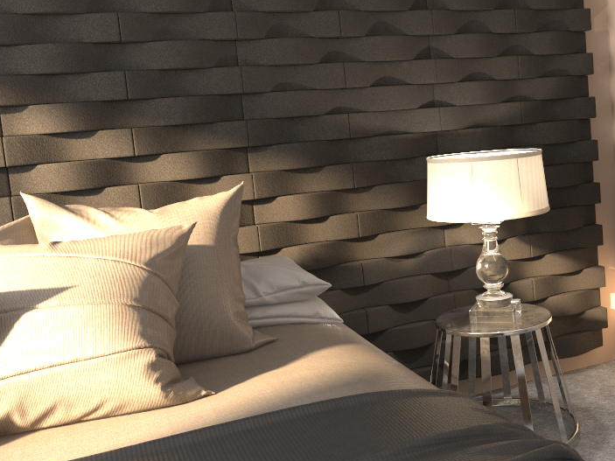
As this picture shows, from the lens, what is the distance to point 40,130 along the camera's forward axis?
2.77 metres

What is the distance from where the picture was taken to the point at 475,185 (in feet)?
8.60

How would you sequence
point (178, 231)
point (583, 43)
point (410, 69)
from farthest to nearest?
point (583, 43) → point (410, 69) → point (178, 231)

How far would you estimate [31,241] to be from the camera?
237 centimetres

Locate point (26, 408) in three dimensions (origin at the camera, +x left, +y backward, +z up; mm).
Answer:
(601, -1822, -387)

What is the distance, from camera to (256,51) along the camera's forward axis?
2951 mm

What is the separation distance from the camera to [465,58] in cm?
320

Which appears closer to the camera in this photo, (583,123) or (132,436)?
(132,436)

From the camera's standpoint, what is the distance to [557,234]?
3.40m

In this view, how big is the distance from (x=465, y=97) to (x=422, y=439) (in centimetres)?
202

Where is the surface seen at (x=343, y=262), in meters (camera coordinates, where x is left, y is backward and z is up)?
(-0.15, -3.13, -0.13)

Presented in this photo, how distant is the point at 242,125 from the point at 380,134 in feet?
1.83

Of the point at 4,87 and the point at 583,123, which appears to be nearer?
the point at 4,87

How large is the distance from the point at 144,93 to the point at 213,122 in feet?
0.83

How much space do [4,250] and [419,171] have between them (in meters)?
1.67

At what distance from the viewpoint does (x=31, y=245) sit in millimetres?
2051

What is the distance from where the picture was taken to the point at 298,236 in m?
3.07

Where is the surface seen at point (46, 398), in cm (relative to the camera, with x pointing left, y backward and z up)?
(56, -182, -37)

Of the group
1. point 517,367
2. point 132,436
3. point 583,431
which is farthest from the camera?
point 583,431

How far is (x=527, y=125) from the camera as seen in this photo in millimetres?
3309

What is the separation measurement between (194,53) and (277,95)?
13.1 inches

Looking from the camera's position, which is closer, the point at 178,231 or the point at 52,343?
the point at 52,343

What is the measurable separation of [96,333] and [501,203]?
4.59 ft
